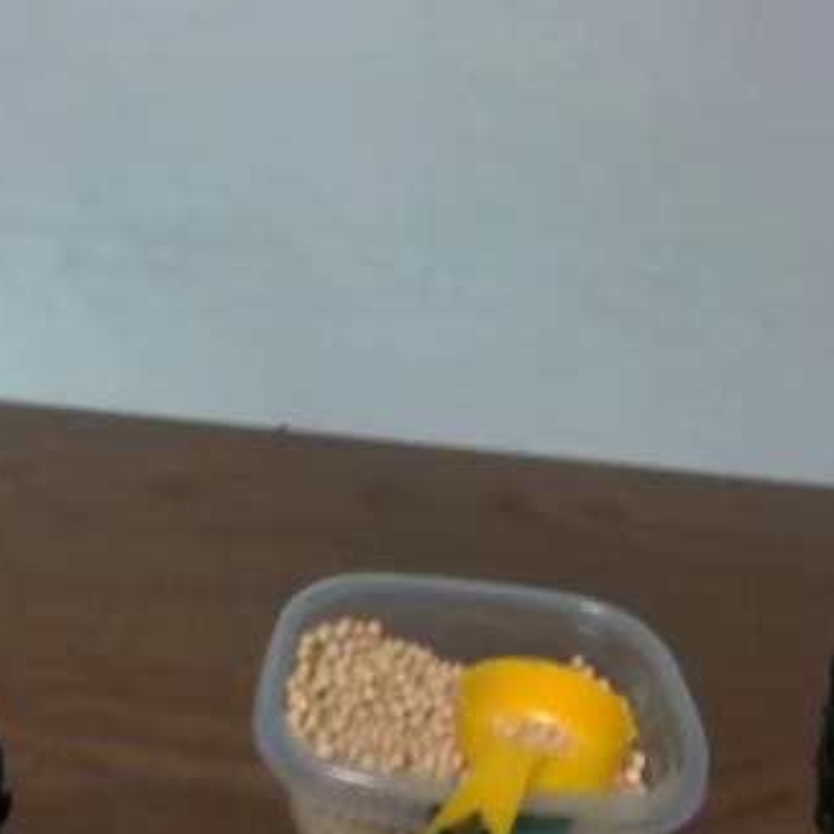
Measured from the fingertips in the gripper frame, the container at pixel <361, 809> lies 0.3 inches left, 5.4 inches down and 4.6 inches forward.
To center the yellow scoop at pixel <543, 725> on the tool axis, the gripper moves 2.4 inches right and 6.4 inches down.
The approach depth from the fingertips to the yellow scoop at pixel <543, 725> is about 7.2 inches.
